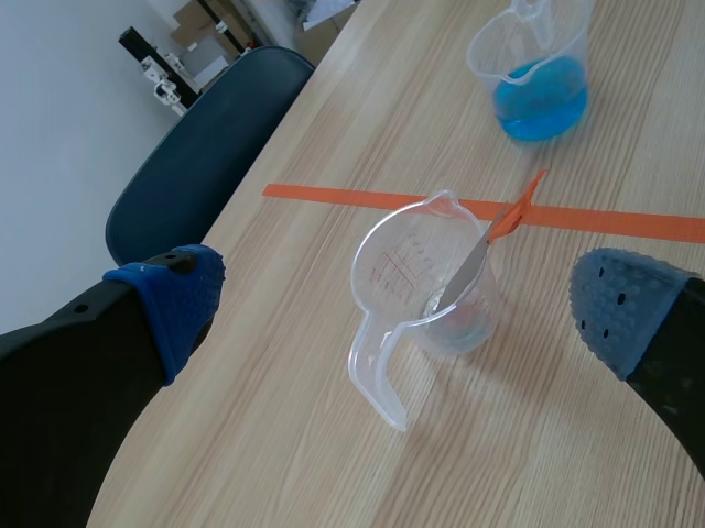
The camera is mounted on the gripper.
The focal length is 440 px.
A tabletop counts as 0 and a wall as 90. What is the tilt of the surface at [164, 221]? 58°
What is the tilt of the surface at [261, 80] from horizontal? 57°
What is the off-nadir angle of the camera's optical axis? 45°
